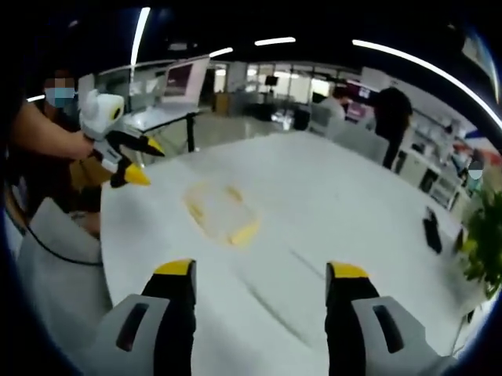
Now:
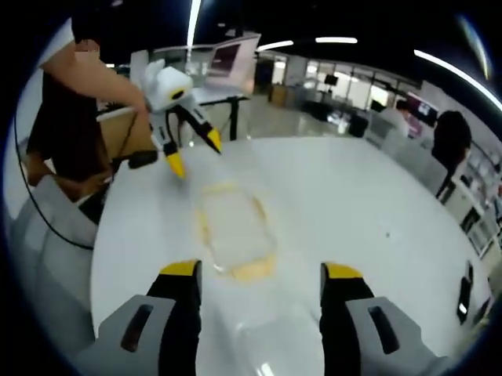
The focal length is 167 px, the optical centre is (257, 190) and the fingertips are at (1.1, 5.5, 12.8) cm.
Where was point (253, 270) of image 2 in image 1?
[243, 235]
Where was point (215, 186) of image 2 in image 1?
[191, 186]
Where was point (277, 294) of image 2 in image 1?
[269, 250]
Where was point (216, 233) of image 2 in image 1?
[205, 217]
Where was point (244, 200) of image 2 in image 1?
[220, 191]
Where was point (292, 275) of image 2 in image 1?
[276, 234]
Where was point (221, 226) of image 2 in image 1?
[208, 212]
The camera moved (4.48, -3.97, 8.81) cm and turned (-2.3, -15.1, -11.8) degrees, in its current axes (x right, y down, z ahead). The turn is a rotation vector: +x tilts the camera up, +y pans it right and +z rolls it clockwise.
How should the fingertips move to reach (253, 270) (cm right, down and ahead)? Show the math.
Same point in image 1: (243, 235)
Lens distortion: too large to triangulate
Depth by eye ≈ 21.7 cm
Right of the camera ≈ -0.6 cm
Down from the camera ≈ 11.3 cm
From the fingertips = (right, down, depth) − fingertips = (-0.6, 11.3, 21.7) − (1.1, 5.5, 12.8) = (-1.7, 5.8, 8.9) cm
Between the fingers? no
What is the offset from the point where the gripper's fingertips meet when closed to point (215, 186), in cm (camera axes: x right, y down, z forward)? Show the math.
Same point in image 1: (191, 186)
Lens distortion: too large to triangulate
Depth by eye ≈ 35.0 cm
Right of the camera ≈ -9.1 cm
Down from the camera ≈ -0.9 cm
From the fingertips = (right, down, depth) − fingertips = (-9.1, -0.9, 35.0) − (1.1, 5.5, 12.8) = (-10.2, -6.4, 22.2) cm
Between the fingers? no
